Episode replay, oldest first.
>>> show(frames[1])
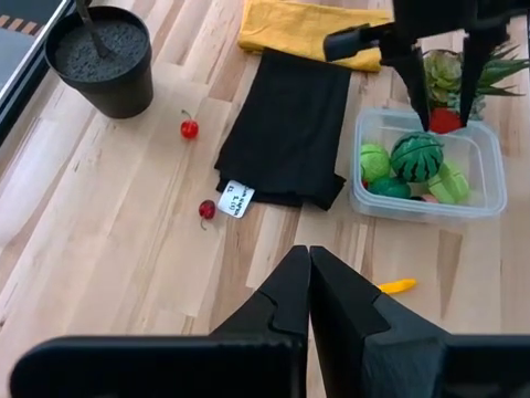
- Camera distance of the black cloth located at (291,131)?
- 0.499 m
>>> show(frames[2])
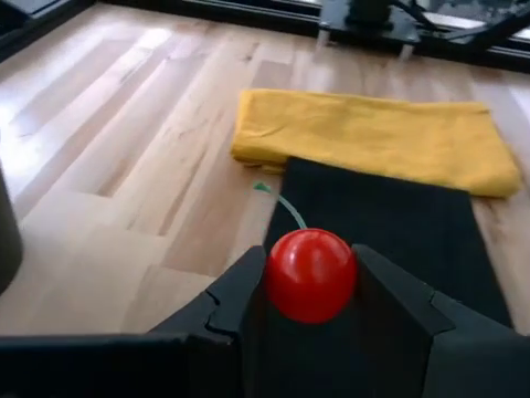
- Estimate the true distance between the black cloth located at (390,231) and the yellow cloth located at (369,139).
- 0.108 m
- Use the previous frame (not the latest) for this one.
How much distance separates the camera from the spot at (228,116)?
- 0.516 m
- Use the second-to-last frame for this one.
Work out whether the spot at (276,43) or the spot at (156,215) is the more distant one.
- the spot at (276,43)
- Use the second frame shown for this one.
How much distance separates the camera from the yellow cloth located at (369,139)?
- 0.309 m
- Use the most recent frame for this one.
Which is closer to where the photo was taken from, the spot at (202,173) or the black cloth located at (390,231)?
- the black cloth located at (390,231)
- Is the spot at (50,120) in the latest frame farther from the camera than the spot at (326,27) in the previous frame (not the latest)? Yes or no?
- no
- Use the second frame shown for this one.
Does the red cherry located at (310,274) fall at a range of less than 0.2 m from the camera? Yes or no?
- yes
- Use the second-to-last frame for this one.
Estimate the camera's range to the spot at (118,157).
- 0.486 m
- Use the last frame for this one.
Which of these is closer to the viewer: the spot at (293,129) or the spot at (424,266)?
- the spot at (424,266)
